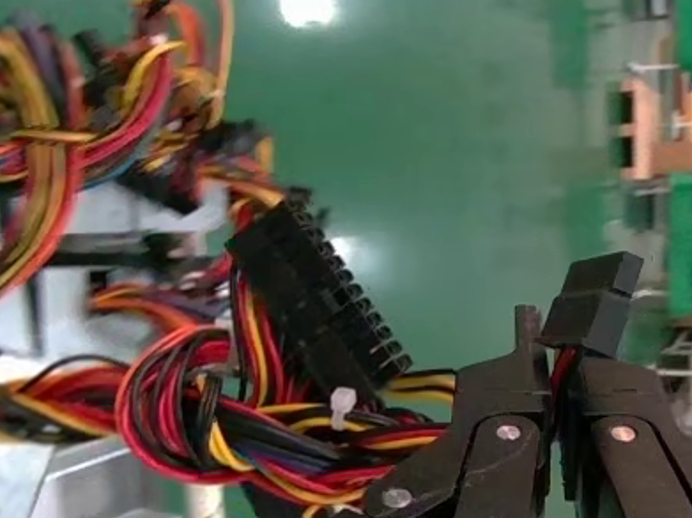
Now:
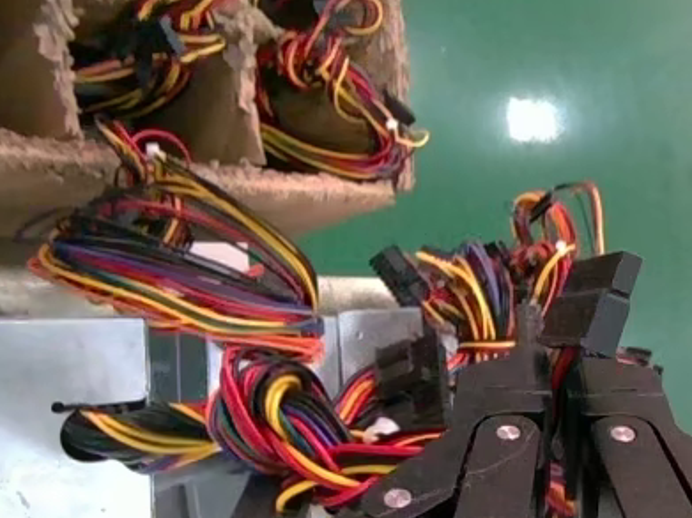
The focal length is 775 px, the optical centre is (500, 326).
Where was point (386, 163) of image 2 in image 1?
out of view
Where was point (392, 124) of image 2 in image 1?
out of view
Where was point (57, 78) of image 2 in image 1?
out of view
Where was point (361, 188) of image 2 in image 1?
out of view
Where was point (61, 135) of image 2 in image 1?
out of view
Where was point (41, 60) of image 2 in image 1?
out of view
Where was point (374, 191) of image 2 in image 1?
out of view
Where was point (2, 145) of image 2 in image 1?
out of view
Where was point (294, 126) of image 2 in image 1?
out of view
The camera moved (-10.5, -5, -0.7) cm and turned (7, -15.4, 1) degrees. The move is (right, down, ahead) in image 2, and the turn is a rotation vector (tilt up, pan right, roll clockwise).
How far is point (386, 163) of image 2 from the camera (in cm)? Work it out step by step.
Match in image 1: out of view, so can't triangulate
Estimated depth ~ 47.1 cm
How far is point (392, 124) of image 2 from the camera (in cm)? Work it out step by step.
Match in image 1: out of view, so can't triangulate
Estimated depth ~ 46.3 cm
